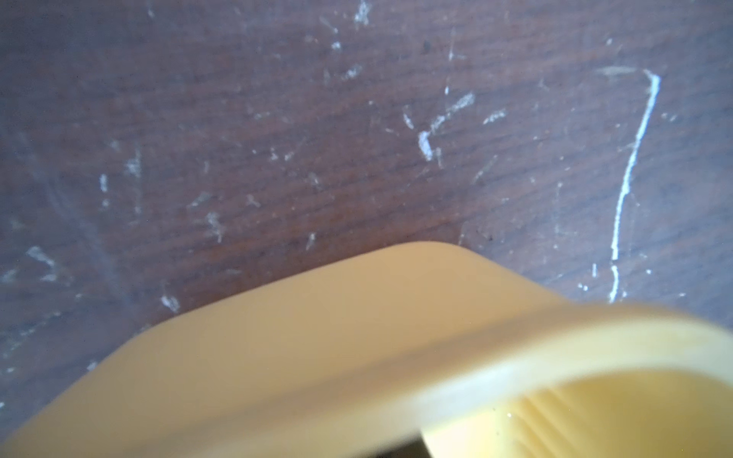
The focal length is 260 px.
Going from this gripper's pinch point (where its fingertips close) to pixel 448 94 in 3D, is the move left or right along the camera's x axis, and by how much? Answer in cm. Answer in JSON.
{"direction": "right", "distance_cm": 2.5}

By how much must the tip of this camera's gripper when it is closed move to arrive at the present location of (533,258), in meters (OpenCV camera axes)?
(0.065, -0.038, 0.008)

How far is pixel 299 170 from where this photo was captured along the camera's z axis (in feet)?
0.26

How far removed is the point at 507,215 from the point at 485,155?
24 mm

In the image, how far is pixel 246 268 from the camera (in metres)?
0.08

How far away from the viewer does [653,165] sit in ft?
0.34

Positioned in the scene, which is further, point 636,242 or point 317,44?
point 636,242

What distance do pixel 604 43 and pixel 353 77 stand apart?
0.09 m

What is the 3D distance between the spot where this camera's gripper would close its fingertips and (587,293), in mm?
99

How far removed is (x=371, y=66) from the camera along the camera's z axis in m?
0.08

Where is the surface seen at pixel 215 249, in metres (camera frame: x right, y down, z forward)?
(-0.049, 0.007, 0.081)

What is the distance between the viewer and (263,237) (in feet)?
0.27

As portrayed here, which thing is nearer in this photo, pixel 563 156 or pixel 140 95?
pixel 140 95

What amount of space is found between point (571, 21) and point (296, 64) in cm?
8.9

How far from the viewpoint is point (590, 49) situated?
0.283 ft

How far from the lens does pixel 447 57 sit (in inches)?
3.12

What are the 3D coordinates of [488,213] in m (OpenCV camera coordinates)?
(0.044, -0.004, 0.095)

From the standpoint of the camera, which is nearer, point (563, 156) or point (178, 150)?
point (178, 150)

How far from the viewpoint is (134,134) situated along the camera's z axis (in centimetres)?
7.0

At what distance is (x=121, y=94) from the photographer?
0.07m

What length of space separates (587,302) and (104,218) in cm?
18.0

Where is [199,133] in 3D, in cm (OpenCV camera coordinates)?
(-4.8, -2.4, 7.3)

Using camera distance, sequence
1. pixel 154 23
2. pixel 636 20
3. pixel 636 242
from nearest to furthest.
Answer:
pixel 154 23 → pixel 636 20 → pixel 636 242

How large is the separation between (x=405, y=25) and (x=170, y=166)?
0.08m

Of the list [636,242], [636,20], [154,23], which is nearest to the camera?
[154,23]

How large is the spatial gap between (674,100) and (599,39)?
1.63 inches

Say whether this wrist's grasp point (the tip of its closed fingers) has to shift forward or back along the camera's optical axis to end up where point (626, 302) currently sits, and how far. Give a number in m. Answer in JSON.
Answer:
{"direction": "forward", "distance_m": 0.022}
